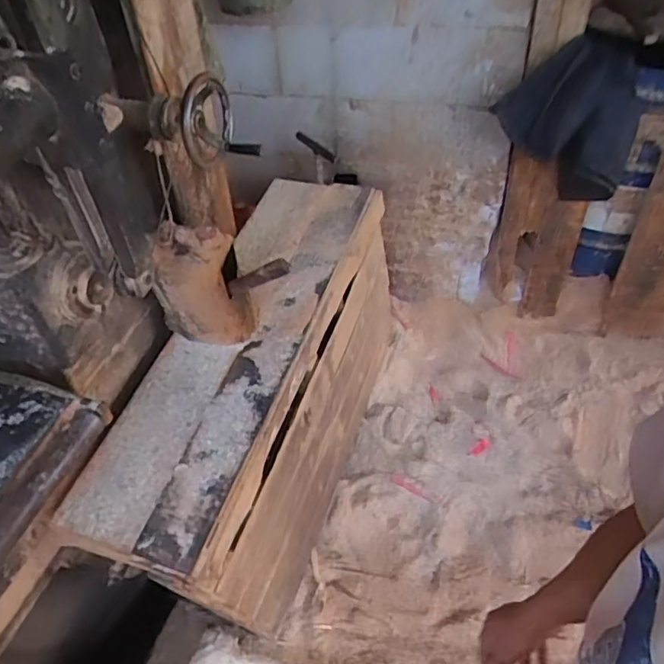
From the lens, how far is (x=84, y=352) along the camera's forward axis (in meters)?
1.091

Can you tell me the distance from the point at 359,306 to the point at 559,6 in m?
0.911

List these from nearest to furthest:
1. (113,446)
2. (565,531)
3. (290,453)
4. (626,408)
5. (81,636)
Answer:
1. (113,446)
2. (290,453)
3. (81,636)
4. (565,531)
5. (626,408)

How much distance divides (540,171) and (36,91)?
1.352 m

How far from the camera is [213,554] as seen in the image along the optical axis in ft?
3.300

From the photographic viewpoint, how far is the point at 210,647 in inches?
51.64

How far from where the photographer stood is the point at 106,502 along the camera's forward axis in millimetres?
1042

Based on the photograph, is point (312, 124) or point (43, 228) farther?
point (312, 124)

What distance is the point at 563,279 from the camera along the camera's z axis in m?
1.839

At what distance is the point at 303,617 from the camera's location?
1.427 metres

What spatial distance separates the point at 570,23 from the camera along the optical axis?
4.901 feet

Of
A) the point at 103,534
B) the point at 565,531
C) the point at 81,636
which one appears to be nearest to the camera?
the point at 103,534

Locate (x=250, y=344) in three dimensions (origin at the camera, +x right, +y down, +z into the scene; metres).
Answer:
(-0.180, 0.029, 1.245)

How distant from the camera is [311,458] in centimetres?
141.5

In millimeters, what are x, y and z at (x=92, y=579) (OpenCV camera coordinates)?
(-626, 649, 1466)

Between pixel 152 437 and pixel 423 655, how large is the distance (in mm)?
864

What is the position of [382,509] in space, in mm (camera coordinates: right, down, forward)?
(147, 519, 1632)

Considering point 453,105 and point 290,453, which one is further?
point 453,105

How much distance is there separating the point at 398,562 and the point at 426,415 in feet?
1.604

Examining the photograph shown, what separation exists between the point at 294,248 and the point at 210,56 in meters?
0.474

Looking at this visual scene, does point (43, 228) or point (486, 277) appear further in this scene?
point (486, 277)

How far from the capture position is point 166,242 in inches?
42.61

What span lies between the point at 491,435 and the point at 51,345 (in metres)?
1.307
